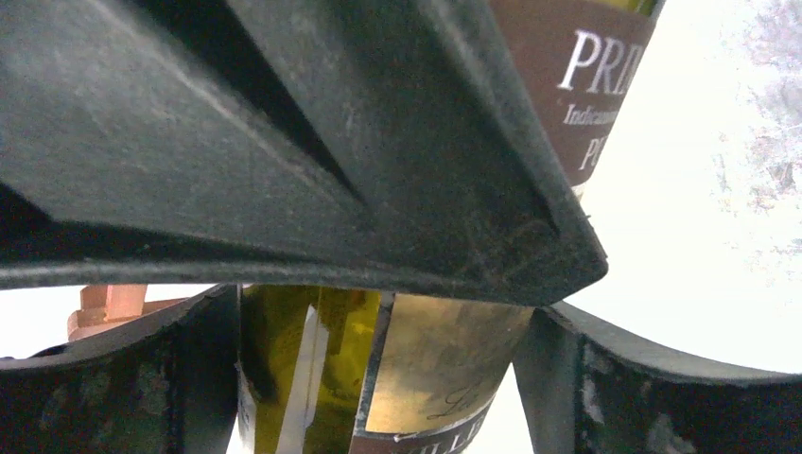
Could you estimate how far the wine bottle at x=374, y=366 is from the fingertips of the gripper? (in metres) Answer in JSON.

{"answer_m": 0.071}

